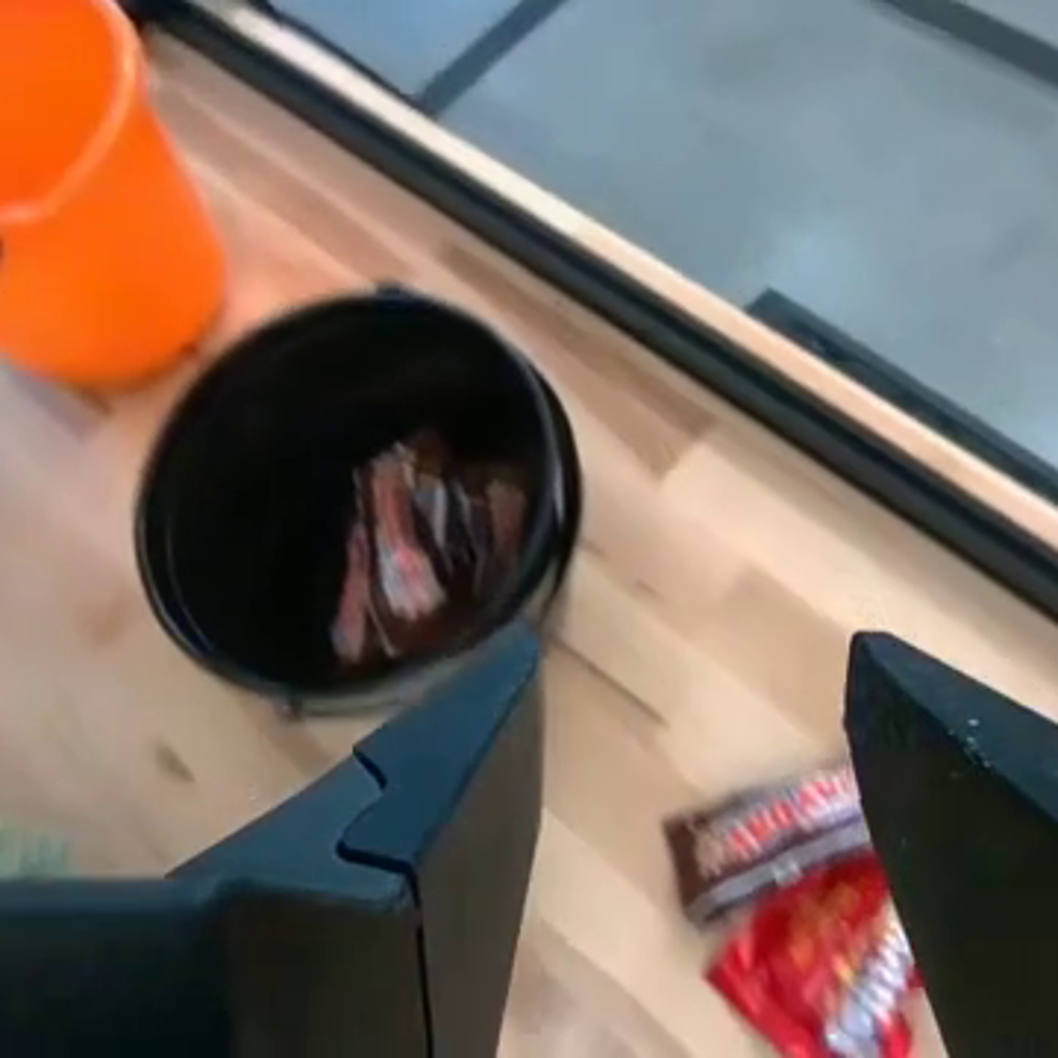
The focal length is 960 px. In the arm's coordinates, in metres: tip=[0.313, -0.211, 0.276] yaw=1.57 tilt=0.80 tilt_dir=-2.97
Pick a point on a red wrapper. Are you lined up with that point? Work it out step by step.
Red wrapper: at (815, 968)
Spot straight below the gripper: (783, 871)
Offset right in the picture ≈ 0.009 m
Offset up in the picture ≈ -0.031 m
Picture right, in the arm's axes = (cos(yaw), sin(yaw)) = (cos(1.57), sin(1.57)) = (0.001, 1.000)
Picture up, in the arm's axes = (-sin(yaw), cos(yaw)) = (-1.000, 0.001)
Move = offset right × picture right + offset up × picture up = 0.009 × (0.001, 1.000) + (-0.031) × (-1.000, 0.001) = (0.031, 0.009) m
Target = tip + move = (0.313, -0.211) + (0.031, 0.009) = (0.344, -0.202) m
Length of the move = √(0.031² + 0.009²) = 0.032 m
Lined up (within 0.02 m)? 0.032 ≥ 0.02, so no
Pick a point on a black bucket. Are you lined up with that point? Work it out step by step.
Black bucket: at (371, 368)
Spot straight below the gripper: (783, 871)
Offset right in the picture ≈ -0.144 m
Offset up in the picture ≈ 0.178 m
Picture right, in the arm's axes = (cos(yaw), sin(yaw)) = (cos(1.57), sin(1.57)) = (0.001, 1.000)
Picture up, in the arm's axes = (-sin(yaw), cos(yaw)) = (-1.000, 0.001)
Move = offset right × picture right + offset up × picture up = -0.144 × (0.001, 1.000) + 0.178 × (-1.000, 0.001) = (-0.178, -0.144) m
Target = tip + move = (0.313, -0.211) + (-0.178, -0.144) = (0.135, -0.355) m
Length of the move = √((-0.178)² + (-0.144)²) = 0.229 m
Lined up (within 0.02 m)? 0.229 ≥ 0.02, so no
